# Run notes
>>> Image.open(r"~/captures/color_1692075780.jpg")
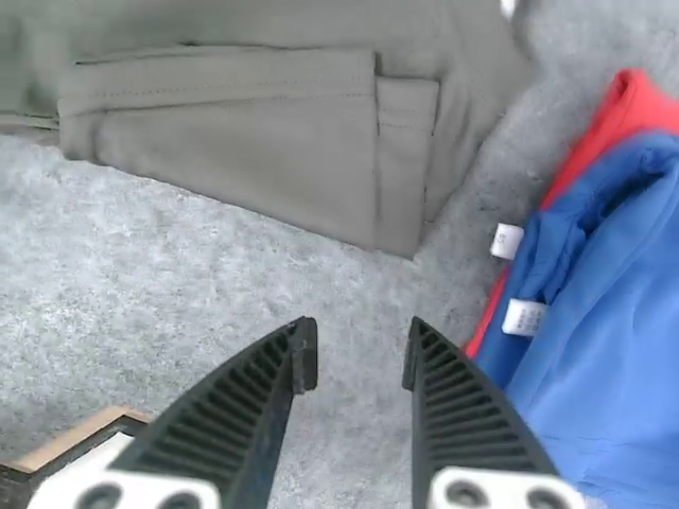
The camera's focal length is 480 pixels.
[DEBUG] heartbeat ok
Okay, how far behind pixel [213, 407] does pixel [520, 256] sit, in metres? 0.109 metres.
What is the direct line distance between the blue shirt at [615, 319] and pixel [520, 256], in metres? 0.046 metres.
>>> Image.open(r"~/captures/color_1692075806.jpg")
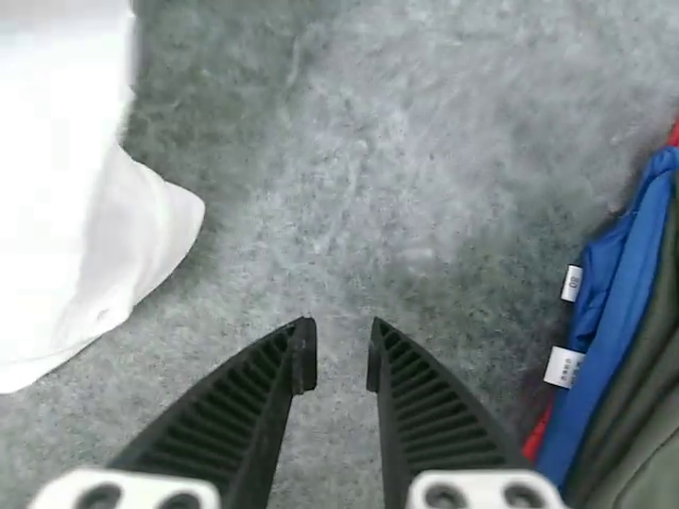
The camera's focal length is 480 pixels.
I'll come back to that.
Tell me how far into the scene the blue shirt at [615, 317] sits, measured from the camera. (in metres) 0.164 metres.
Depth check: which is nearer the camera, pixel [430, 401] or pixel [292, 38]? Pixel [430, 401].
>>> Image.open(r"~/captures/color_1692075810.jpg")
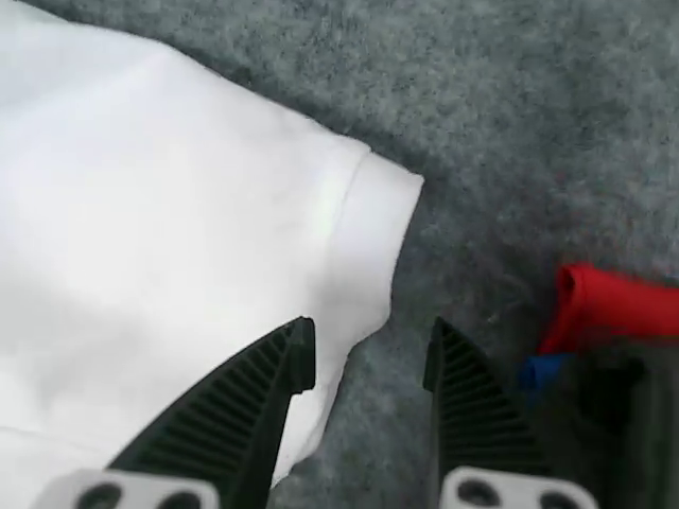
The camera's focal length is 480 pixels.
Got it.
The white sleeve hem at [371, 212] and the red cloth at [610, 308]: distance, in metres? 0.086 metres.
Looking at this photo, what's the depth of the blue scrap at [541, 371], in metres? 0.152 metres.
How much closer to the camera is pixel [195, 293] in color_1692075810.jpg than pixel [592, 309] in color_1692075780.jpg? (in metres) 0.028 metres.
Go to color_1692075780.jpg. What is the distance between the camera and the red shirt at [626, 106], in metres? 0.191 metres.
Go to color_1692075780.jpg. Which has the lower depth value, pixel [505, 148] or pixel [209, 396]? Pixel [209, 396].
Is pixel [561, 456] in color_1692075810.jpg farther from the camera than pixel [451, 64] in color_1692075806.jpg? No.
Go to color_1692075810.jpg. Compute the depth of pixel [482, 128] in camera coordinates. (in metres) 0.177 metres.
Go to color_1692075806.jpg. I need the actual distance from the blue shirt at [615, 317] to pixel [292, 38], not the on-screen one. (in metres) 0.148 metres.
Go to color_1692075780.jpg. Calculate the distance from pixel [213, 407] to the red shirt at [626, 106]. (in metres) 0.190 metres.
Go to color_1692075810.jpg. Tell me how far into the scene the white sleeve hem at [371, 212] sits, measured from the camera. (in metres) 0.167 metres.
